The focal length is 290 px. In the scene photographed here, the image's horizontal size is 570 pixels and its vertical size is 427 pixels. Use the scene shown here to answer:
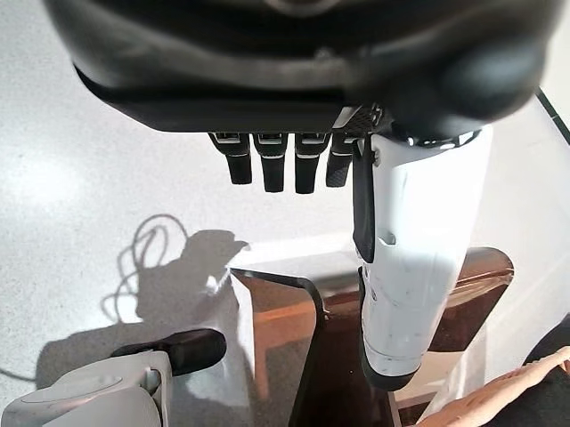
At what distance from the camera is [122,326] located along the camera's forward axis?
0.48m

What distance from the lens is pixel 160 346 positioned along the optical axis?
0.47m

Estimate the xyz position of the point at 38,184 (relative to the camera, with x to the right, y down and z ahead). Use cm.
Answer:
(-43.1, -4.1, 48.6)

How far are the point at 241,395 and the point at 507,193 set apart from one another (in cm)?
101.2

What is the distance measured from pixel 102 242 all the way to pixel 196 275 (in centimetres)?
16.7

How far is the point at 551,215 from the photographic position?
105.0cm

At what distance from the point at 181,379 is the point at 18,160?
462 millimetres

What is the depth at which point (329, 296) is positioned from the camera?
0.22 metres

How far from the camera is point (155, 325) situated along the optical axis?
0.49 meters

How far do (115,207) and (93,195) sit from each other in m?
0.04

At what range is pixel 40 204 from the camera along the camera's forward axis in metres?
0.48

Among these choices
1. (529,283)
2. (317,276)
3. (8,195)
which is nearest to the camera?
(317,276)

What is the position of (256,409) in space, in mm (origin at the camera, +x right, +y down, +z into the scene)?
(-65, 361, 517)

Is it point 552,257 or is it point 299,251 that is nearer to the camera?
point 299,251

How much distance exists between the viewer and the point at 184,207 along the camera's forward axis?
0.57m

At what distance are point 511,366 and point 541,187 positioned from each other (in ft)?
2.27

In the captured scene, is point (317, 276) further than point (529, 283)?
No

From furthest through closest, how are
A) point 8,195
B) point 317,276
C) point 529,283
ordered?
point 529,283 → point 8,195 → point 317,276

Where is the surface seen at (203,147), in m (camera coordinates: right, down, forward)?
(-0.194, -0.133, 0.624)

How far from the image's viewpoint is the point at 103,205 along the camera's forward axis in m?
0.52

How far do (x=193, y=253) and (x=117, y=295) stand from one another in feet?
0.45

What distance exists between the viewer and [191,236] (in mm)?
556
